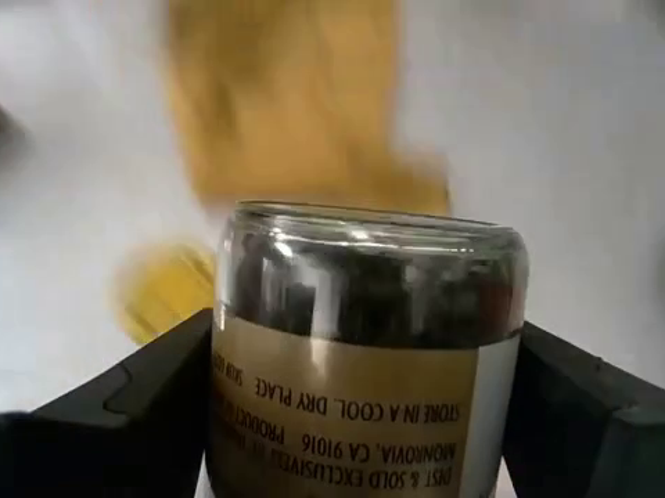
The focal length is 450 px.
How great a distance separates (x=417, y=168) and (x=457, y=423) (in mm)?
311

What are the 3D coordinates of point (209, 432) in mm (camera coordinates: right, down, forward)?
(-23, 35, 84)

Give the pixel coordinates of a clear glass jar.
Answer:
[367,352]

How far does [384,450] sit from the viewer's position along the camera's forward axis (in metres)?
0.07

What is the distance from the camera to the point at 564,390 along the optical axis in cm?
7.1

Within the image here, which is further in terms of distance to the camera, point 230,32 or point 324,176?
point 230,32

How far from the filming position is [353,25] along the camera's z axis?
0.44 metres

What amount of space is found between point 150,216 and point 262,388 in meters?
0.32

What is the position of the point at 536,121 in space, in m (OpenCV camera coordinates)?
(0.171, -0.107, 0.387)

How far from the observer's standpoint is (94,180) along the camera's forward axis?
1.224 ft

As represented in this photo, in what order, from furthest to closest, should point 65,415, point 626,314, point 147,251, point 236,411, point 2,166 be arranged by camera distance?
point 2,166
point 147,251
point 626,314
point 236,411
point 65,415

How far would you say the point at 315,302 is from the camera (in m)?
0.07

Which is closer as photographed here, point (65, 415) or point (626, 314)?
point (65, 415)

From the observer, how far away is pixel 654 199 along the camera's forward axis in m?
0.35

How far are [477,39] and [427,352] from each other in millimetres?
444

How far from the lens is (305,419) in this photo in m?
0.07

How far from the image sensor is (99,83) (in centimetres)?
43.0

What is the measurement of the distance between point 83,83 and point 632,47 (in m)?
0.52
